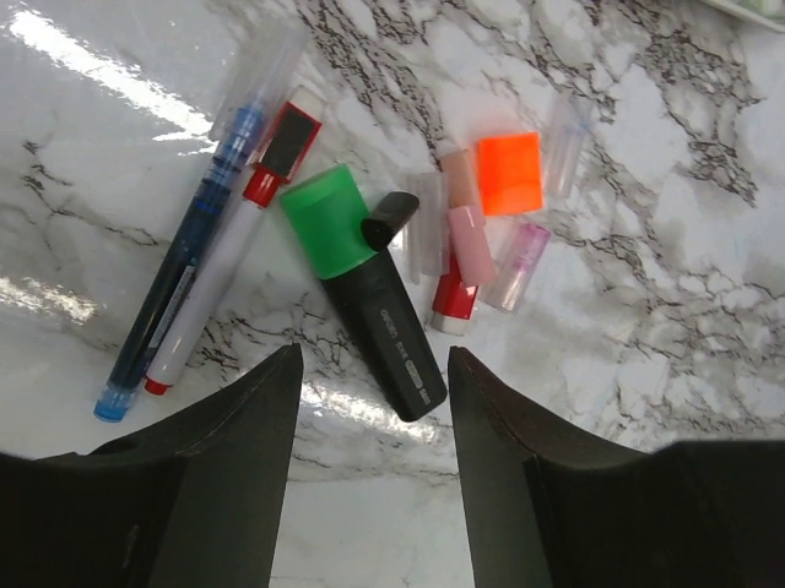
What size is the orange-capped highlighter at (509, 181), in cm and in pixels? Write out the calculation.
Actual span ≈ 3.0 cm
Opposite edges: (507, 136), (512, 213)
Span in the image = √((512 − 507)² + (213 − 136)²) = 77 px
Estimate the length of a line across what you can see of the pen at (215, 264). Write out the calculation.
Actual span ≈ 11.1 cm
Opposite edges: (146, 388), (313, 94)
Span in the image = √((313 − 146)² + (388 − 94)²) = 338 px
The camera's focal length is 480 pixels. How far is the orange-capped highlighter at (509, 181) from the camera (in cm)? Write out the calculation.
Distance from the camera = focal length × actual span ÷ span in the image = 480 × 3.0 ÷ 77 = 18.7 cm
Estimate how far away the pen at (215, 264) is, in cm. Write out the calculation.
Distance from the camera = focal length × actual span ÷ span in the image = 480 × 11.1 ÷ 338 = 15.8 cm
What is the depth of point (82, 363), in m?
0.155
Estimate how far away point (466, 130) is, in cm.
19.0
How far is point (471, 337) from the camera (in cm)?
21.4
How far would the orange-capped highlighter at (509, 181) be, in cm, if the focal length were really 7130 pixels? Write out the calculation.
Distance from the camera = focal length × actual span ÷ span in the image = 7130 × 3.0 ÷ 77 = 277.8 cm
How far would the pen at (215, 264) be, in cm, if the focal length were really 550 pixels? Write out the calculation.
Distance from the camera = focal length × actual span ÷ span in the image = 550 × 11.1 ÷ 338 = 18.1 cm
